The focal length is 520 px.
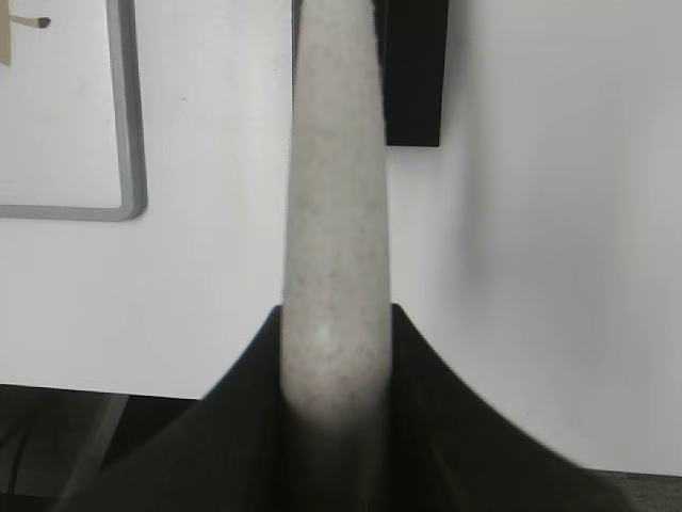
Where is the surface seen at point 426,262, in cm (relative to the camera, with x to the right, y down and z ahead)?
(4.7, 1.5, 29.6)

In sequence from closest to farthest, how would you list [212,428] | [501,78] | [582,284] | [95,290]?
1. [212,428]
2. [501,78]
3. [582,284]
4. [95,290]

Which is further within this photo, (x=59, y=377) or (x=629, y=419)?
(x=59, y=377)

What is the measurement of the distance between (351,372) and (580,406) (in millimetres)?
274

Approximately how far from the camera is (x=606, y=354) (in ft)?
0.985

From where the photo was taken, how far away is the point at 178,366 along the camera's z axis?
0.325 m

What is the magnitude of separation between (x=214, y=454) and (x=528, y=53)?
255 mm

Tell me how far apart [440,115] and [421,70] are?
25mm

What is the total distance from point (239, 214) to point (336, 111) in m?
0.214

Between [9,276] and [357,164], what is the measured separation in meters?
0.309

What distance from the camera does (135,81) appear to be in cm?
28.4

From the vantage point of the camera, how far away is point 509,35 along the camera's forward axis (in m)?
0.263

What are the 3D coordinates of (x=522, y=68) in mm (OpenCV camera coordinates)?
(91, -85, 266)

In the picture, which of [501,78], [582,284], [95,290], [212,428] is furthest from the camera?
[95,290]

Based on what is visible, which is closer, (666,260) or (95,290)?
(666,260)

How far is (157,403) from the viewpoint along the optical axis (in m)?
0.352

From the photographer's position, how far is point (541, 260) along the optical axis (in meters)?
0.290

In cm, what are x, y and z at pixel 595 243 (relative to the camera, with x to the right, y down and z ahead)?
(13.6, 0.4, 28.5)

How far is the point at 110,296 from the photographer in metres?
0.318

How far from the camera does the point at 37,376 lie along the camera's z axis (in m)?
0.335

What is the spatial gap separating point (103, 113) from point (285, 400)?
24.7 cm

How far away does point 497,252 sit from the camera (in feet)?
0.955

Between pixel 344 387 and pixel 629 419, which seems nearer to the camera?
pixel 344 387
